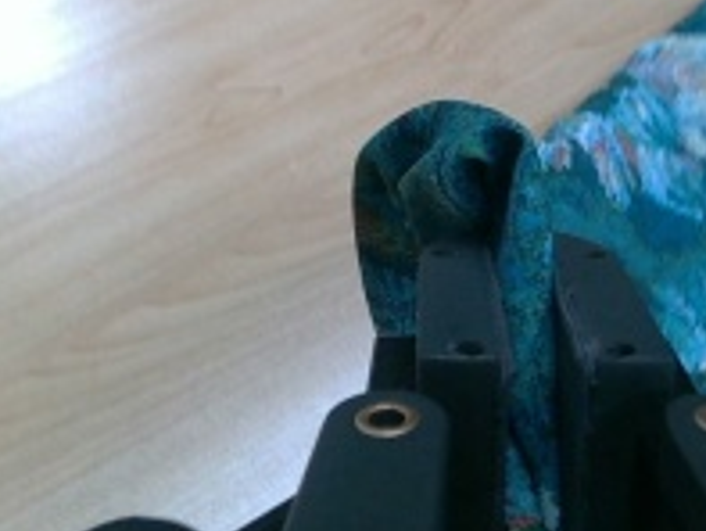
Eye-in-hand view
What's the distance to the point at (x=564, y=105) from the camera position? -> 29 cm
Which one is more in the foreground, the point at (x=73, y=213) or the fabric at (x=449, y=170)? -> the fabric at (x=449, y=170)
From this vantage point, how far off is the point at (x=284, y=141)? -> 28 cm
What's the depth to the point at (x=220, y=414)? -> 22 cm
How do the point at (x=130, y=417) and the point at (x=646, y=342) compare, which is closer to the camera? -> the point at (x=646, y=342)
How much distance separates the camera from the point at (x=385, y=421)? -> 7 cm
